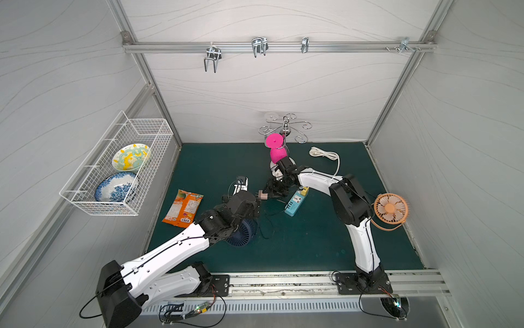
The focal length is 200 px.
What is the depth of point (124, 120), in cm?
76.0
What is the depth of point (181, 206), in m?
0.937
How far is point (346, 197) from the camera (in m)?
0.583
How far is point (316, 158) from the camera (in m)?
1.150
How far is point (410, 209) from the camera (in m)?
0.858
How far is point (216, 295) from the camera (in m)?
0.726
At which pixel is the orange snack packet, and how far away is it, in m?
(184, 206), 0.935 m
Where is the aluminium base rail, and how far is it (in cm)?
(243, 284), 76.4 cm
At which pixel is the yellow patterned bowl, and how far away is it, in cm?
(130, 157), 71.6 cm
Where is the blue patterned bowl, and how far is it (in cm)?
(118, 187), 64.2 cm
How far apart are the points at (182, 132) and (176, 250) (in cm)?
89.1
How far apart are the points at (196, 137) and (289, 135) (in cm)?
62.3
